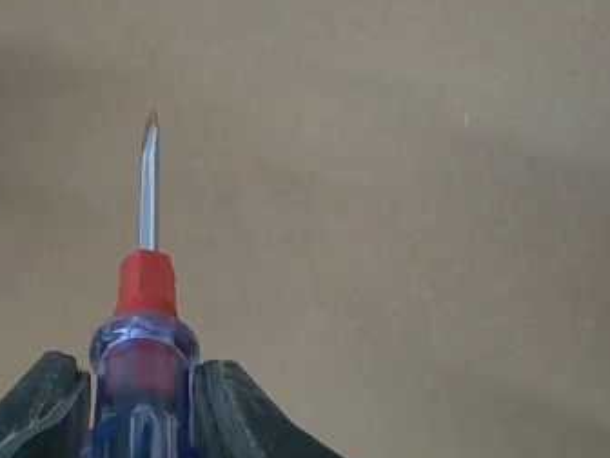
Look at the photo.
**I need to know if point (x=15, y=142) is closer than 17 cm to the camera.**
no

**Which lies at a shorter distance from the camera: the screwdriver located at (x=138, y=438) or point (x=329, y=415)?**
screwdriver located at (x=138, y=438)

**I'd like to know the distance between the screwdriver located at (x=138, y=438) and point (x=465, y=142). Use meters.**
0.171

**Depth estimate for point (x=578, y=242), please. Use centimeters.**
24.9

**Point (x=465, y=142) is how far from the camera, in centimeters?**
26.1

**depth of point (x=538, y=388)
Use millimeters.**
253

